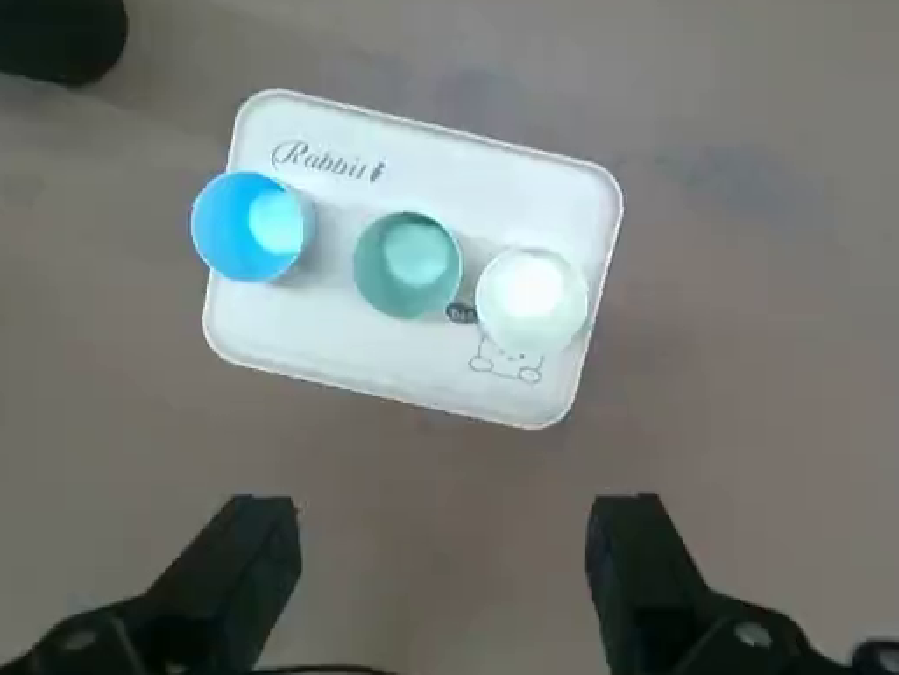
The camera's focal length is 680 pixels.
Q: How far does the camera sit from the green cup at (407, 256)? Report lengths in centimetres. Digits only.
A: 52.8
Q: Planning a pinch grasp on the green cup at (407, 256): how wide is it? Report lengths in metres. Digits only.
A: 0.082
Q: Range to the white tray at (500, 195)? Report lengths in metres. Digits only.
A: 0.535
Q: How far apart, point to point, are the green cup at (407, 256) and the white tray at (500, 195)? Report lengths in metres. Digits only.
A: 0.087
